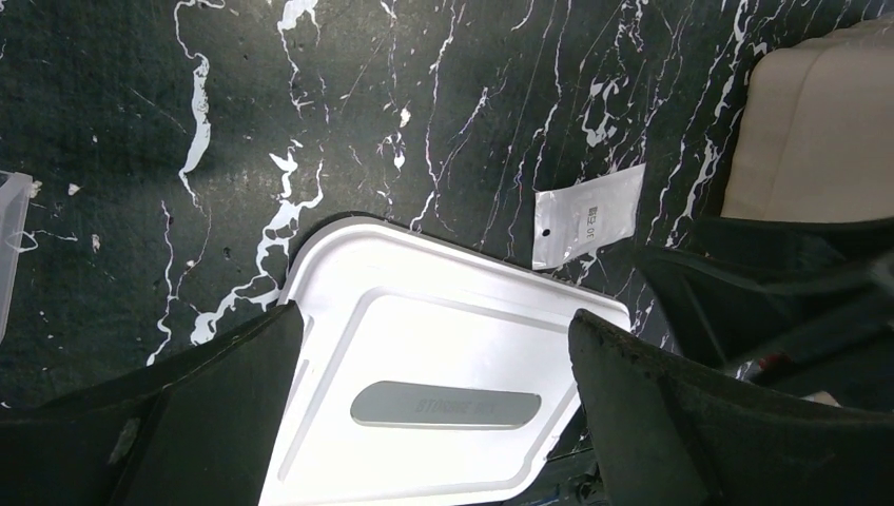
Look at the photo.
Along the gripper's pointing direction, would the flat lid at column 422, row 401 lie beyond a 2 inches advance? nope
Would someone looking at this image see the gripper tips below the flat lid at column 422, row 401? nope
